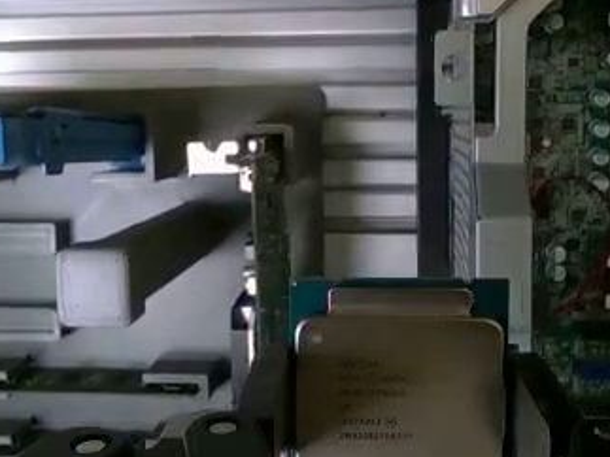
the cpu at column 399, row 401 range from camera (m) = 0.139
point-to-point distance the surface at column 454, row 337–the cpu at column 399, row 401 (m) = 0.016
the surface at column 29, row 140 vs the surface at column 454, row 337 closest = surface at column 454, row 337
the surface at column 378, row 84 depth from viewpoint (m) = 0.387
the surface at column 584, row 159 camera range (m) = 0.364
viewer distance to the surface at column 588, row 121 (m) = 0.361
